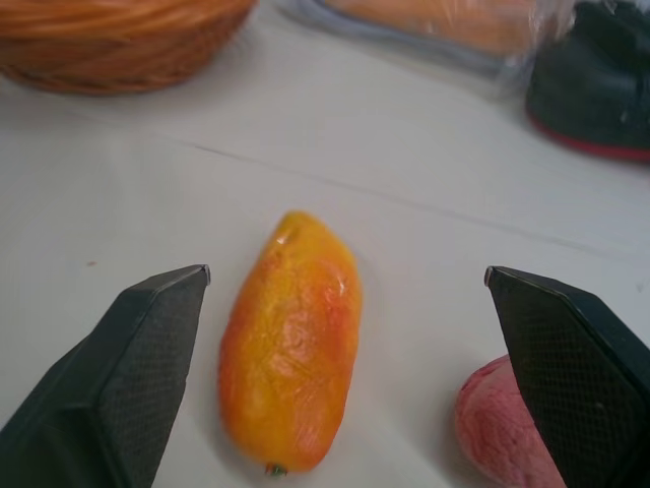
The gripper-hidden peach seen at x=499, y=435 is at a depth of 5.2in.
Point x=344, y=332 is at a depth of 6.3in.
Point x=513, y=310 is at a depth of 3.5in.
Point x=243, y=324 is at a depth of 6.1in.
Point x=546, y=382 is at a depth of 3.0in.
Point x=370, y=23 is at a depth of 13.9in.
